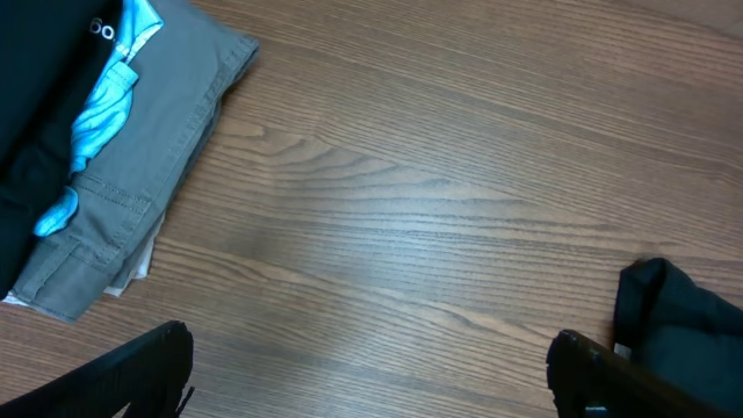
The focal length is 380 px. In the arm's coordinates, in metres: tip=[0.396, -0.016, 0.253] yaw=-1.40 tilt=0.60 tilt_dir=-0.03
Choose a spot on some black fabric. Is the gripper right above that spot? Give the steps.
Black fabric: pixel (677, 324)
Going straight down, the gripper lands at: (332, 281)
Offset right in the image ≈ 0.324 m
Offset up in the image ≈ -0.037 m
Image right, in the arm's axes = (cos(yaw), sin(yaw)) = (cos(-1.40), sin(-1.40)) = (0.170, -0.985)
Image up, in the arm's axes = (-sin(yaw), cos(yaw)) = (0.985, 0.170)
Move = offset right × image right + offset up × image up = 0.324 × (0.170, -0.985) + (-0.037) × (0.985, 0.170) = (0.019, -0.325) m
Goal = tip + move = (0.396, -0.016) + (0.019, -0.325) = (0.415, -0.341) m
Length of the move = √(0.019² + (-0.325)²) = 0.326 m
Lined up (within 0.02 m)? 0.326 ≥ 0.02, so no
